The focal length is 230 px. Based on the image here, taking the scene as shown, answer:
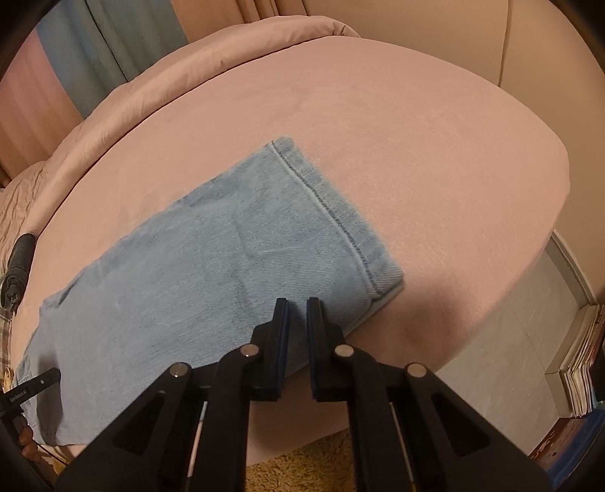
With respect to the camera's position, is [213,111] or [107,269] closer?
[107,269]

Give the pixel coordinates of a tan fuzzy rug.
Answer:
[303, 466]

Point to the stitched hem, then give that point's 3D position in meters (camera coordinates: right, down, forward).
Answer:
[333, 216], at (0.018, -0.019, 0.141)

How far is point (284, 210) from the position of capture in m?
0.151

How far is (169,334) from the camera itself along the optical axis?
5.05 inches

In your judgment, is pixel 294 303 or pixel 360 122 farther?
pixel 360 122

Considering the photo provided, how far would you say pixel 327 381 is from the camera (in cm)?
6.6

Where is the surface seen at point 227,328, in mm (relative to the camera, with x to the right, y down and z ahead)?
(-44, 47, 123)

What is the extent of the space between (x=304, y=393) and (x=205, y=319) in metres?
0.073

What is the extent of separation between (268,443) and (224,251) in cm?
12.3

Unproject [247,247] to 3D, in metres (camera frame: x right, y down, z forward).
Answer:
(-0.036, 0.000, 0.145)

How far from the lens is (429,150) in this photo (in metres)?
0.158

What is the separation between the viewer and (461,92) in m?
0.199

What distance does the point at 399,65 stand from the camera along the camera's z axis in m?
0.259

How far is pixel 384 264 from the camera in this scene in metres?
0.121

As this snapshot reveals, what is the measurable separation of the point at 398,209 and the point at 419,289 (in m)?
0.054

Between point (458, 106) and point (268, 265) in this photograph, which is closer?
point (268, 265)

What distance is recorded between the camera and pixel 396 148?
165 millimetres
